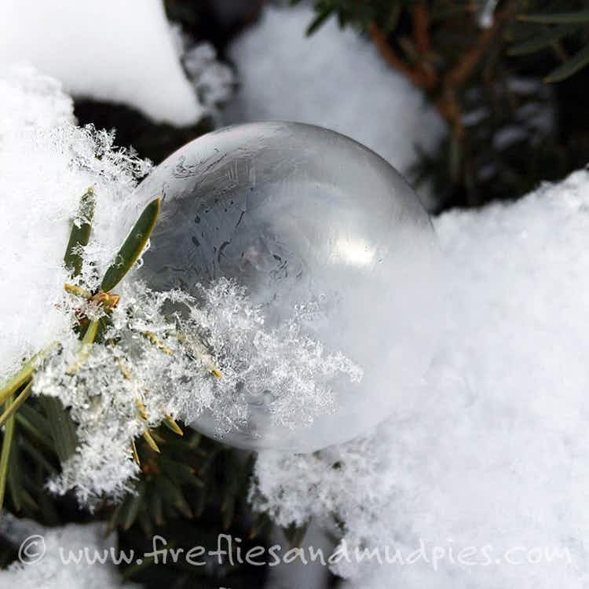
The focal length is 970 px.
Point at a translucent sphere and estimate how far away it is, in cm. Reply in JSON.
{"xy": [305, 261], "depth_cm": 15.6}
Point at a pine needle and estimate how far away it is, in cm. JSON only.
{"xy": [85, 347], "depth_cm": 15.5}
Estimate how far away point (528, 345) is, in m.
0.205
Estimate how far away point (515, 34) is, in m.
0.216
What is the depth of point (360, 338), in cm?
15.9
